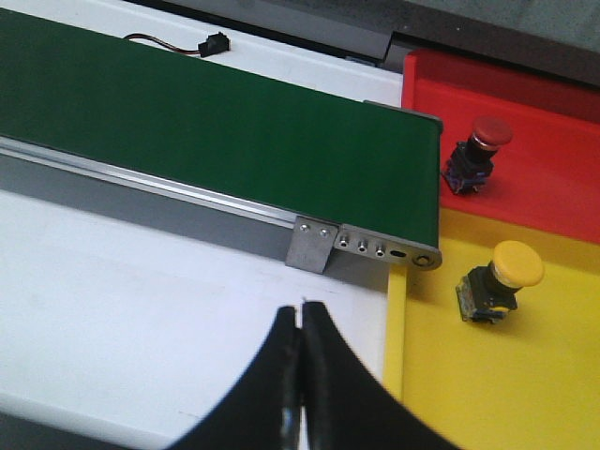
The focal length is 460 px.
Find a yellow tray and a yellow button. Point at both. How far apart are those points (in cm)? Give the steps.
Yellow tray: at (525, 395), depth ≈ 35.4 cm
Yellow button: at (502, 276), depth ≈ 33.7 cm
Gap across the image ≈ 9.7 cm
Depth gap = 35.4 - 33.7 = 1.7 cm
Distance = √(gap across the image² + depth gap²) = √(9.7² + 1.7²) = 9.8 cm
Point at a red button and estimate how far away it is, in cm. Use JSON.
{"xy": [478, 149], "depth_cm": 43.3}
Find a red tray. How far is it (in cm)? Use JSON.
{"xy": [553, 179], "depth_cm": 50.8}
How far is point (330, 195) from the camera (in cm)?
36.0
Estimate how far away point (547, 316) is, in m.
0.400
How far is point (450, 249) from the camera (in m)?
0.429
